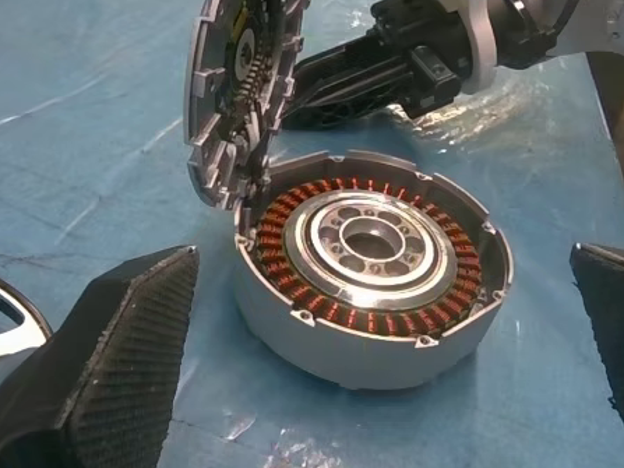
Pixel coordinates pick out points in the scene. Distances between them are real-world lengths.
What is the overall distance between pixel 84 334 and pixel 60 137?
0.21 meters

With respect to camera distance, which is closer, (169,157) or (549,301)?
(549,301)

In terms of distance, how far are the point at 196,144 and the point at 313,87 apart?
173mm

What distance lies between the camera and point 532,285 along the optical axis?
0.22 metres

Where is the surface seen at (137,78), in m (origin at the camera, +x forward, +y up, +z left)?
(0.301, 0.086, 0.096)

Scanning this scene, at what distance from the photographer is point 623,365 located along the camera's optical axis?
0.08 m

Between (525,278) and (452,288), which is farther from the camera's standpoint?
(525,278)

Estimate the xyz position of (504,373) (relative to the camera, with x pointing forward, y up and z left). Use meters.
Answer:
(0.183, -0.047, -0.065)

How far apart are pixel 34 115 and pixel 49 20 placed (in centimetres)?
12.0

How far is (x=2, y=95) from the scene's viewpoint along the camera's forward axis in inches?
10.58

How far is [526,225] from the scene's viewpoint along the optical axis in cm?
25.5

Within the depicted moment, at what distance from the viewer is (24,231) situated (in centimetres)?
20.0

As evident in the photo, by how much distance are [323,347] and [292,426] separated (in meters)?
0.02

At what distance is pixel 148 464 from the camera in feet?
0.27

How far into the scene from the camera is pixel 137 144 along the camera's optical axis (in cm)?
25.3

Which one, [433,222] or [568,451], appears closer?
[568,451]

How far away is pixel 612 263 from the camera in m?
0.09

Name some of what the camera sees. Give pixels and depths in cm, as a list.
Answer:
- lid (242, 41): 15.6 cm
- motor housing (367, 271): 17.5 cm
